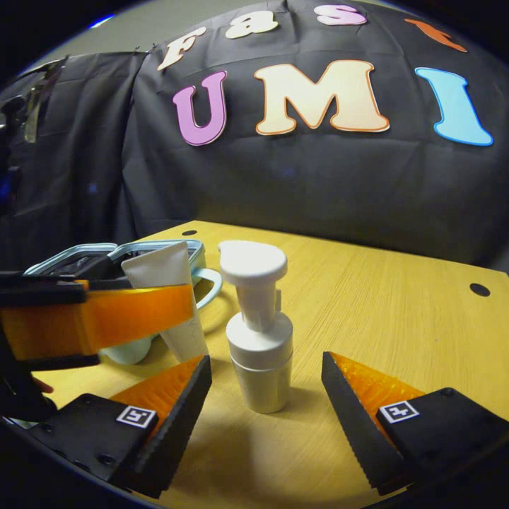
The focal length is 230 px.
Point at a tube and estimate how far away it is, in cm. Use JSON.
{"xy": [163, 270], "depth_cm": 17.2}
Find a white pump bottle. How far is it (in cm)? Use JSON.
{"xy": [259, 332], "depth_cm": 13.5}
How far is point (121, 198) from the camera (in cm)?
96.3
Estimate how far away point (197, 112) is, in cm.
62.5
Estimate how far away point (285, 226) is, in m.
0.691
